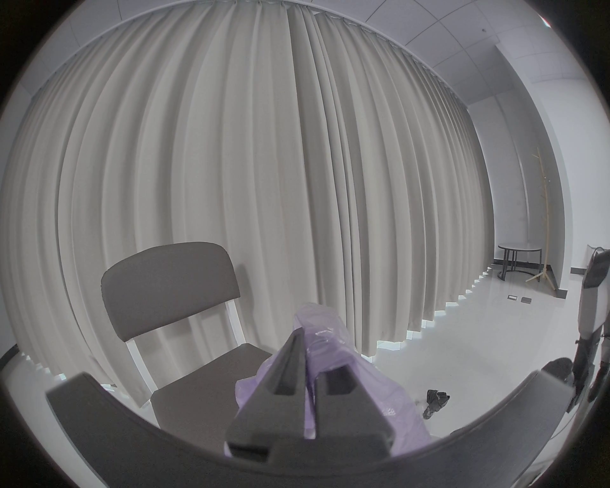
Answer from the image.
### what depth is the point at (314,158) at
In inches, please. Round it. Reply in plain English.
The point at (314,158) lies at roughly 27 inches from the camera.

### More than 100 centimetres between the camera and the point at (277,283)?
No.

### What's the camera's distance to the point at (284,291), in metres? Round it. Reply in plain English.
The depth of the point at (284,291) is 0.67 metres.

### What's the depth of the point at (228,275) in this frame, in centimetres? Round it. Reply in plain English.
The distance from the camera to the point at (228,275) is 51 centimetres.

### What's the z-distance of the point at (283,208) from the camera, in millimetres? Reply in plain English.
The depth of the point at (283,208) is 667 millimetres.

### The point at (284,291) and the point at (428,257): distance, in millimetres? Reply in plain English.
The point at (428,257) lies at a distance from the point at (284,291) of about 1040 millimetres.

